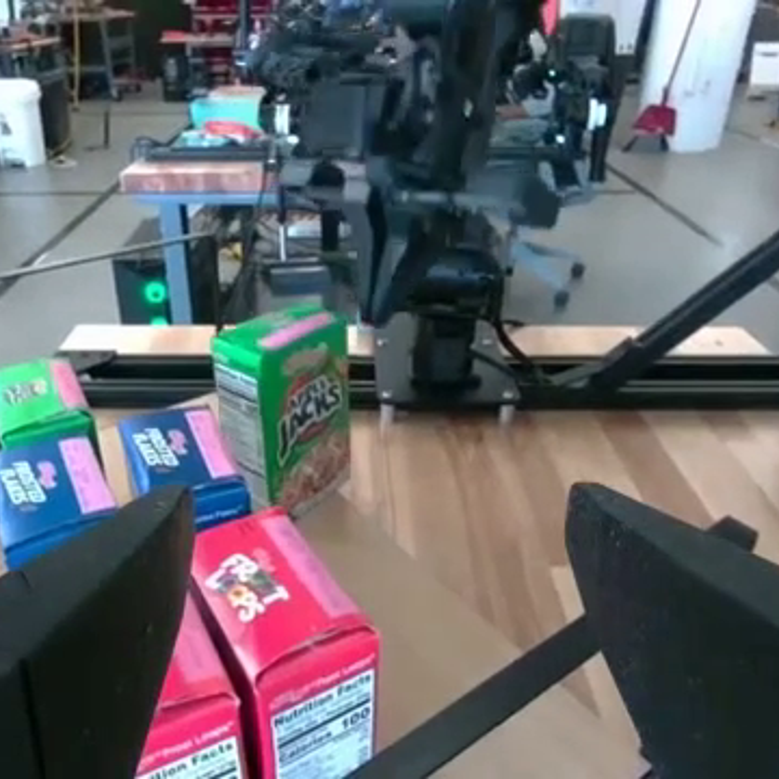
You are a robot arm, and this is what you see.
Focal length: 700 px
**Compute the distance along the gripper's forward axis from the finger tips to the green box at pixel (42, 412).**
About 7.8 inches

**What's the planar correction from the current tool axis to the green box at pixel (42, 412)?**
5.5 inches left, then 2.4 inches down

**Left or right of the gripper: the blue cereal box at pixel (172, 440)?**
Left

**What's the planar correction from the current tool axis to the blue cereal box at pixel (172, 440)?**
3.0 inches left, then 2.5 inches down

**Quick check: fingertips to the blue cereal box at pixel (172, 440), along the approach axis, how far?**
About 6.8 inches

